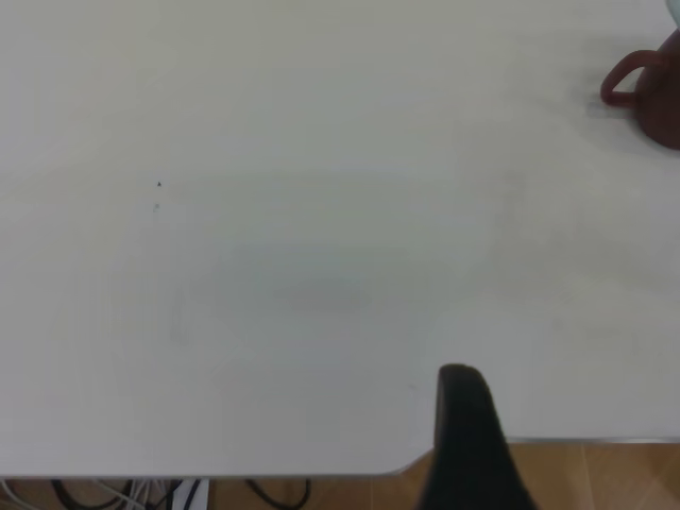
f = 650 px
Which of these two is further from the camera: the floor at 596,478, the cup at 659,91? floor
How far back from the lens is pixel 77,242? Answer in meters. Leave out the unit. 0.526
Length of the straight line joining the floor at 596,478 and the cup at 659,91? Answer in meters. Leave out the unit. 1.190
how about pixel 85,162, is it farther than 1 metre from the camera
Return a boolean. False
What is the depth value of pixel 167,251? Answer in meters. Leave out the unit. 0.524
